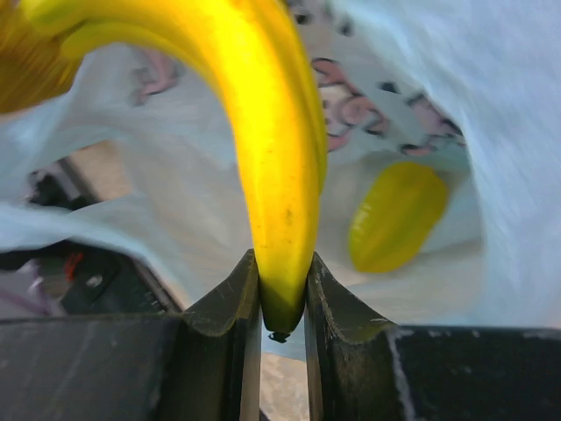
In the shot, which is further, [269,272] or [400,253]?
[400,253]

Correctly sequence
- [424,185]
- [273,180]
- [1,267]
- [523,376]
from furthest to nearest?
[1,267]
[424,185]
[273,180]
[523,376]

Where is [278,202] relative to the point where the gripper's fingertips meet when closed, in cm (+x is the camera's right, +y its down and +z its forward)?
(-0.1, -2.2, -4.7)

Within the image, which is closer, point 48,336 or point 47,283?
point 48,336

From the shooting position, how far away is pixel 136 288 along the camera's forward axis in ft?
1.381

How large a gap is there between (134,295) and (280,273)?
372mm

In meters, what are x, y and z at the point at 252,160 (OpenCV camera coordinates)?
(-0.010, -0.016, 0.101)

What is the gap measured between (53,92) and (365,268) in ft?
0.747

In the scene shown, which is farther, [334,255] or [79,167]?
[79,167]

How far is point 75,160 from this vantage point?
49.2 cm

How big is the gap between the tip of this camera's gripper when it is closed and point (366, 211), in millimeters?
134

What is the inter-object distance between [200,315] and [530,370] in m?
0.065

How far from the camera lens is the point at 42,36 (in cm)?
13.9

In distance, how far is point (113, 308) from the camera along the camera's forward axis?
433 millimetres

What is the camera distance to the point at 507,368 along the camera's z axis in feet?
0.101

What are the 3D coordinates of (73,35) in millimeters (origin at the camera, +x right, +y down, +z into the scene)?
(-90, -75, 142)

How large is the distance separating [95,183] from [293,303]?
45.4cm

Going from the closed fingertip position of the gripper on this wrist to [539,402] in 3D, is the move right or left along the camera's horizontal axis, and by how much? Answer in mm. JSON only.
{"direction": "right", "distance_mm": 23}

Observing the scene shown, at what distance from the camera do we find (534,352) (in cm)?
3.2

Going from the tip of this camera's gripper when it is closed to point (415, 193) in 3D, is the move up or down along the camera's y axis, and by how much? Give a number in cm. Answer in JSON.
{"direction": "up", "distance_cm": 3.5}

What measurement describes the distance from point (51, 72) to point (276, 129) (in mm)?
120

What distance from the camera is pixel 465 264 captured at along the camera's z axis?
281 millimetres

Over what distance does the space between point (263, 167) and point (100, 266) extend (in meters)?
0.428

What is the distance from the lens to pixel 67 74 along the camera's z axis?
0.156m

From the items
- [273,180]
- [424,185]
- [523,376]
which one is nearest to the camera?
[523,376]

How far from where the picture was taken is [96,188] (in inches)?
18.57

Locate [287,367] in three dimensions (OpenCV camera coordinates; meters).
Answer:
(0.000, 0.151, 0.344)
